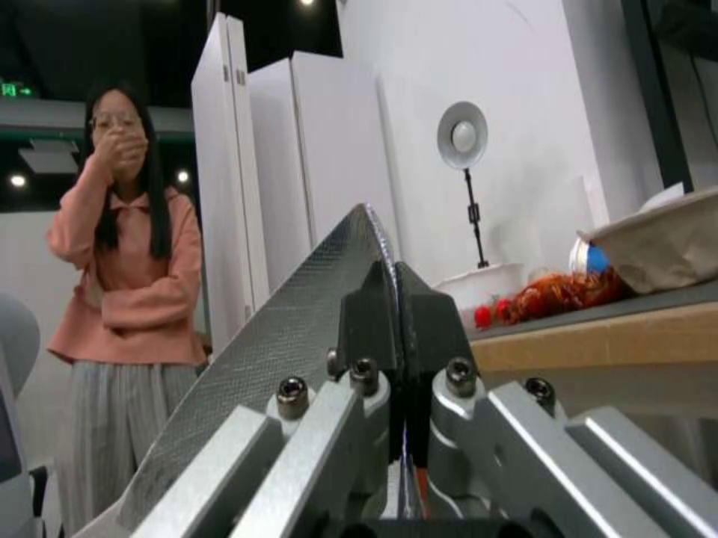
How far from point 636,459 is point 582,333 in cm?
22.2

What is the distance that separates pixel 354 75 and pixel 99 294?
118.1 cm

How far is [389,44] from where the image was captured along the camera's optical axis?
5.285 feet

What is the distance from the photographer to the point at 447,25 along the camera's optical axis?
1280 millimetres

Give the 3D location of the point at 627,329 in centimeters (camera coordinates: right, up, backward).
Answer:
(17.2, -2.6, -23.1)

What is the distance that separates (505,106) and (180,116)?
12.624 ft

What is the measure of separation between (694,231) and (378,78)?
1.514 metres

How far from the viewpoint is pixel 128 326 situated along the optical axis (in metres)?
1.023

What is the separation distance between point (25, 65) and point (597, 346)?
4.721 meters

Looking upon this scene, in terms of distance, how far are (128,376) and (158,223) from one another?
34.3 centimetres

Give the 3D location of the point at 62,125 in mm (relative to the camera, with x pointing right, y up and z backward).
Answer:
(-2881, 1083, -3466)

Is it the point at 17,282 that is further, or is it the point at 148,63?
the point at 148,63

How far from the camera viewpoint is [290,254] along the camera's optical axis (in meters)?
1.412

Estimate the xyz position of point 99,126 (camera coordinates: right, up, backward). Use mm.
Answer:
(-750, 320, -1030)

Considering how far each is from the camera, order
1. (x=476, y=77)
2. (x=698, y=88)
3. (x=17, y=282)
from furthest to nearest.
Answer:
(x=17, y=282) > (x=476, y=77) > (x=698, y=88)

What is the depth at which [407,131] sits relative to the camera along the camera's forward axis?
1.541m

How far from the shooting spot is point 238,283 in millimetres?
1160

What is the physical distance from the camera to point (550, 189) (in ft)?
3.230

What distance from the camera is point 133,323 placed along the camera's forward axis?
3.361ft

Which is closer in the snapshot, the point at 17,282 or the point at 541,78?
the point at 541,78

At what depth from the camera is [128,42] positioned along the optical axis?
337.8 cm

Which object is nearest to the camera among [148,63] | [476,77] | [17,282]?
[476,77]

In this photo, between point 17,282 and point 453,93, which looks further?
point 17,282
